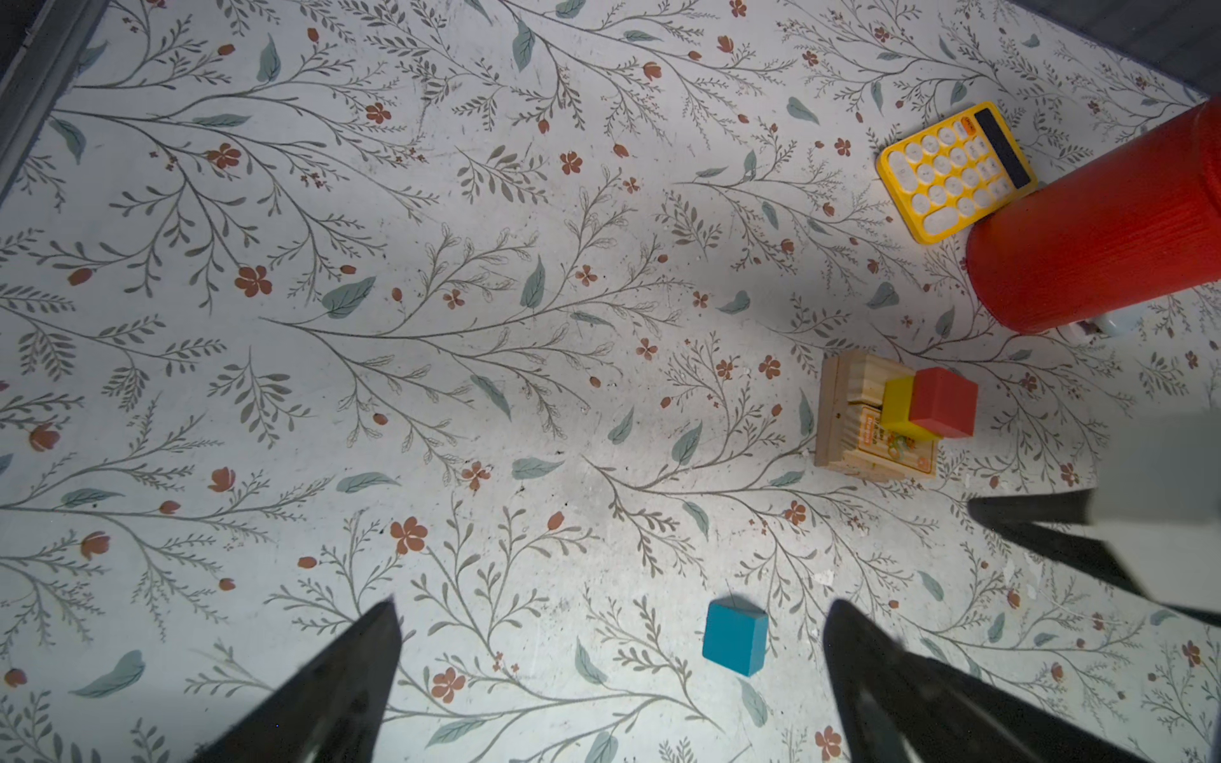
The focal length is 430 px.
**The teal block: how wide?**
3.7 cm

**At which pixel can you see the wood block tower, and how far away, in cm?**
(860, 429), 26.8 cm

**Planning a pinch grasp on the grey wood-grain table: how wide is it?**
not in the image

